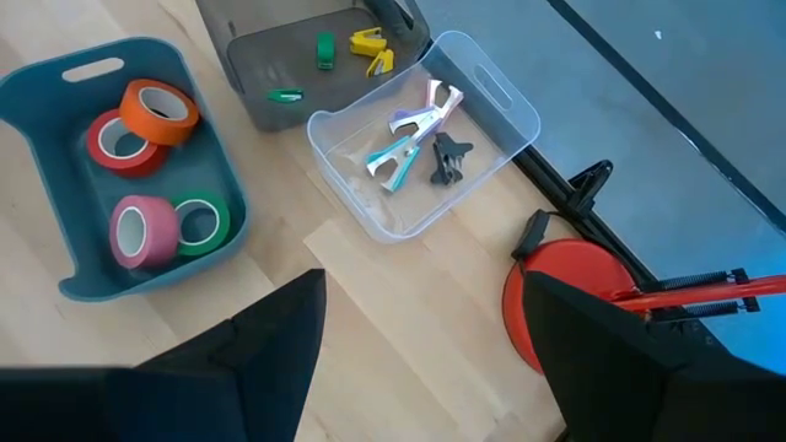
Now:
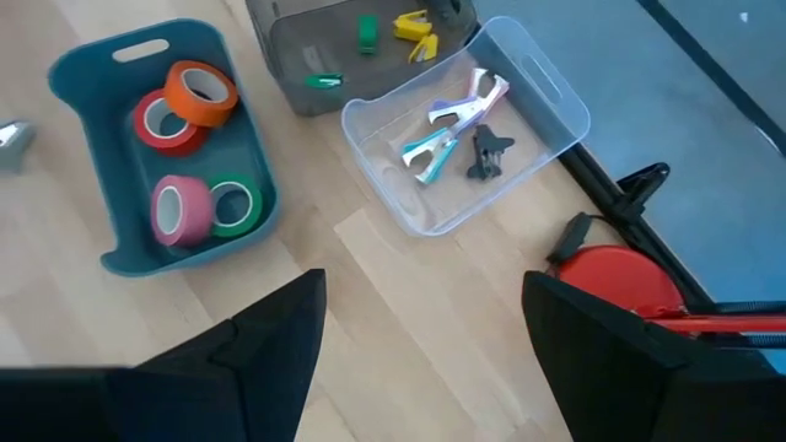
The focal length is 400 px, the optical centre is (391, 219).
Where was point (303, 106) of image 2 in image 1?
[266, 121]
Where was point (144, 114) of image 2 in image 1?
[98, 135]
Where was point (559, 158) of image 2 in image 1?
[514, 161]
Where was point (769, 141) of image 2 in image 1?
[690, 143]
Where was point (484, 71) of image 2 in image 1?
[439, 83]
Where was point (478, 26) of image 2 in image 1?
[430, 41]
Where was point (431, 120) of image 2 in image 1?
[393, 130]
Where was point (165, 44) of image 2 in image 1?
[119, 63]
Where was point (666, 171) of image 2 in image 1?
[610, 167]
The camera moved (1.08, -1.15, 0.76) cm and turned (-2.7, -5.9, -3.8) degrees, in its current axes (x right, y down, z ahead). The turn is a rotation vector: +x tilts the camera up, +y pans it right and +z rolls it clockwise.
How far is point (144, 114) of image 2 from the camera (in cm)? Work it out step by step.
In image 1: (98, 135)
Lens distortion: small
With the camera's turn undone = (98, 135) rotated by (2.7, 5.9, 3.8) degrees = (160, 104)
Disparity in x = 160 - 144 = 16 px
Pixels from centre = 160 - 391 = -231 px
Depth = (focal length * move right - pixels from centre * move ahead) / disparity = (400 * 1.08 - (-231) * 0.76) / 16 = (432 - (-175.56)) / 16 = 607.56 / 16 = 38.0 cm
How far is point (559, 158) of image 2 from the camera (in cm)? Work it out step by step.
In image 1: (514, 161)
Lens distortion: small
With the camera's turn undone = (514, 161) rotated by (2.7, 5.9, 3.8) degrees = (566, 149)
Disparity in y = 149 - 158 = -9 px, too small to triangulate
Depth by eye ~ 43.2 cm
